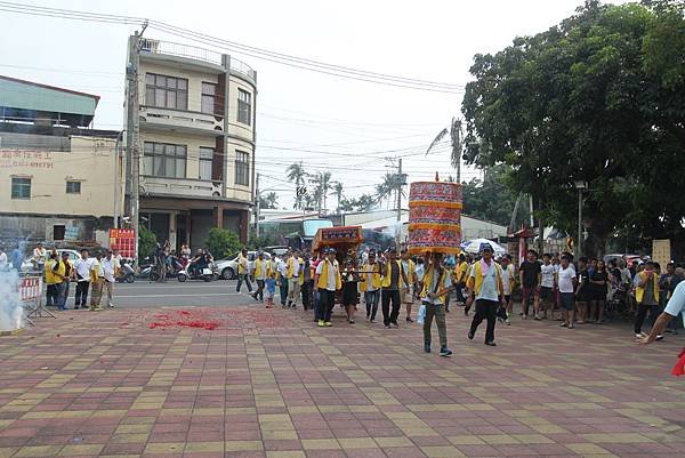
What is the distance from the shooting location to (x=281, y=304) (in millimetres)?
18344

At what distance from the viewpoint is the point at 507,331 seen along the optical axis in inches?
520

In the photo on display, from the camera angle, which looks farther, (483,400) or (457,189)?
(457,189)

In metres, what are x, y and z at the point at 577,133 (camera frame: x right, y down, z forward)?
(5.22, -2.14, 14.41)

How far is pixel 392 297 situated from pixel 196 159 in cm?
2524

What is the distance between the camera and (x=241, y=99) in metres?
38.2

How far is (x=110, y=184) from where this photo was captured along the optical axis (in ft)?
110

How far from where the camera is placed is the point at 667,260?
583 inches

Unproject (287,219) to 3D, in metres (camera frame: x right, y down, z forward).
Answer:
(-5.07, -0.84, 59.25)

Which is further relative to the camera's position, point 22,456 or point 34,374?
point 34,374

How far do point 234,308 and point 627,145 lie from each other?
10173 mm

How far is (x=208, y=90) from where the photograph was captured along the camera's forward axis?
36531mm

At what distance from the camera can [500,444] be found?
5391mm

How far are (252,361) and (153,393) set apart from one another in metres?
2.14

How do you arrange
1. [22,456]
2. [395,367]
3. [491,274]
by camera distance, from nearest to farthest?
[22,456]
[395,367]
[491,274]

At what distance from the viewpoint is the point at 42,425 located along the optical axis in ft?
18.8

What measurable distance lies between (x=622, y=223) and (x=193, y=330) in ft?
42.9

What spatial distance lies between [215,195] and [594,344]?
92.0 ft

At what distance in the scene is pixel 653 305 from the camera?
12.9 meters

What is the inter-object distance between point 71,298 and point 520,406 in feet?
52.3

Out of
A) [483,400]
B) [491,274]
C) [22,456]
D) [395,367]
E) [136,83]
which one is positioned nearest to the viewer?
[22,456]

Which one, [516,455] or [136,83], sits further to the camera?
[136,83]

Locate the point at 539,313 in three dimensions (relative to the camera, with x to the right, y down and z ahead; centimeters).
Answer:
(498, 214, 1636)
